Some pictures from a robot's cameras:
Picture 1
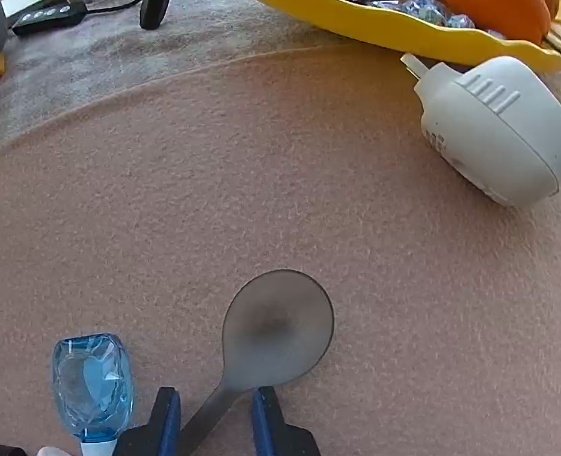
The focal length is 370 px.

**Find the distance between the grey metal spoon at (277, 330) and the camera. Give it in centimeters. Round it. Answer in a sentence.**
That's 12 centimeters.

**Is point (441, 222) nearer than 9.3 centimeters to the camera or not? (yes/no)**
no

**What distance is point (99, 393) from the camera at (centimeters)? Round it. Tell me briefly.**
Close to 10 centimeters.

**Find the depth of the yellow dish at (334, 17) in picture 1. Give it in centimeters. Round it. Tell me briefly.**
Estimated at 15 centimeters.

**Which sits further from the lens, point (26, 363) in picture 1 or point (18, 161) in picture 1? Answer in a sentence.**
Point (18, 161) in picture 1 is further.

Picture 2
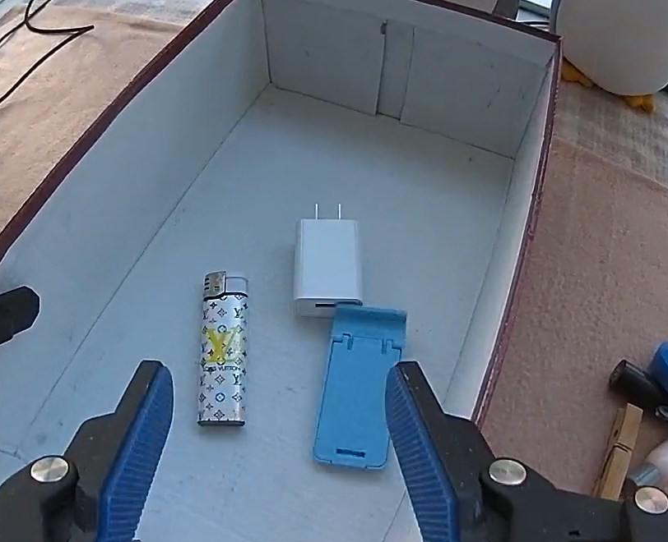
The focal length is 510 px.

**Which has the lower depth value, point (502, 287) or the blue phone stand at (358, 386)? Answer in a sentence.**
Point (502, 287) is closer to the camera.

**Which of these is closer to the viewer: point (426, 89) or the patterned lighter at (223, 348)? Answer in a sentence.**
The patterned lighter at (223, 348) is closest.

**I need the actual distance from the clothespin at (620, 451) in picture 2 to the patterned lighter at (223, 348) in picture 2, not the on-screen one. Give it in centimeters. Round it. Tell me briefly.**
Roughly 21 centimeters.

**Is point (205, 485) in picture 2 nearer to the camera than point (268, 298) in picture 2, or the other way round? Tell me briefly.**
Point (205, 485) in picture 2, I think.

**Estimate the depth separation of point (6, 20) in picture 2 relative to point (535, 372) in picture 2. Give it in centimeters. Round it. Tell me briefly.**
About 16 centimeters.

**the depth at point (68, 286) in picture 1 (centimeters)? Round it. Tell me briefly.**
14 centimeters or so.

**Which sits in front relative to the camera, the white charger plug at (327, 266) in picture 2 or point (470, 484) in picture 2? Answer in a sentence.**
Point (470, 484) in picture 2 sits closer.

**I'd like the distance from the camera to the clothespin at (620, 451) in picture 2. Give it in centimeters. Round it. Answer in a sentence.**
Its depth is about 22 centimeters.

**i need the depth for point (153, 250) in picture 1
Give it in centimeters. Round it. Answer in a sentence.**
It's about 14 centimeters away.

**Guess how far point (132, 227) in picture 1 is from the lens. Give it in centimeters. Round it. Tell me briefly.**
15 centimeters.

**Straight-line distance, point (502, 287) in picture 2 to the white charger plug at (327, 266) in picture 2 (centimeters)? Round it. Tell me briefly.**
Approximately 10 centimeters.

